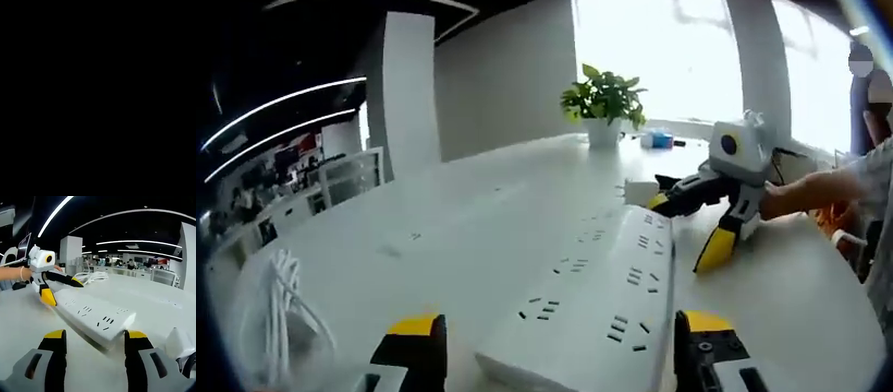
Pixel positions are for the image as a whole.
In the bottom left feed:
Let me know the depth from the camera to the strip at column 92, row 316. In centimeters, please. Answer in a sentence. The distance between the lens and the strip at column 92, row 316 is 13.3 centimeters.
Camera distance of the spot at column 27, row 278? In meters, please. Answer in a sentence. From the viewpoint of this photo, the spot at column 27, row 278 is 0.201 meters away.
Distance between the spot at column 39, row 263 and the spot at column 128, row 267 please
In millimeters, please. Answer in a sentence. The spot at column 128, row 267 lies at a distance from the spot at column 39, row 263 of about 3103 millimeters.
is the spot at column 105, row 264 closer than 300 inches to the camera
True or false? True.
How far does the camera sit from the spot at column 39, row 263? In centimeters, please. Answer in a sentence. In camera coordinates, the spot at column 39, row 263 has a depth of 18.9 centimeters.
